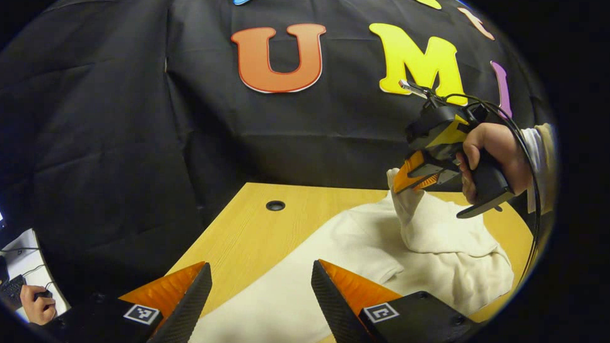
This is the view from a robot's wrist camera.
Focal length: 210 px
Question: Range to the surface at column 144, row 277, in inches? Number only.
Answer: 19.2

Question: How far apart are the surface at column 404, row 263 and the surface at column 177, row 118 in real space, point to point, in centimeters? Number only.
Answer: 78.6

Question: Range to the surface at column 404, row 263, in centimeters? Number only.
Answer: 29.5

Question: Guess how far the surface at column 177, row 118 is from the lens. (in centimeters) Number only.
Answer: 57.7

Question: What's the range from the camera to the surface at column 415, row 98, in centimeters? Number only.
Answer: 50.8

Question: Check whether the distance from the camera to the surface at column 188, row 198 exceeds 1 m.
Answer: no

